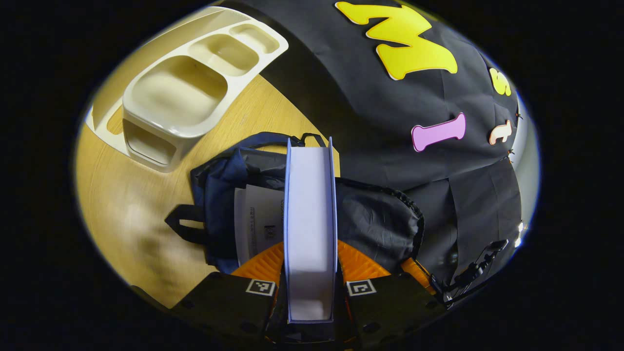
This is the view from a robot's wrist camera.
> is the camera less than 80 cm away from the surface at (385, 87)
True or false?
True
> does the bag at (229, 195) sit closer to the lens than the book at (310, 219) does
True or false?
False
> For the surface at (316, 282) and the surface at (224, 179), whose distance to the camera is larger?
The surface at (224, 179)
> Estimate the camera's range to the surface at (252, 226).
20.3 cm
> is the surface at (331, 206) further away than 9 cm from cam
True or false?
True
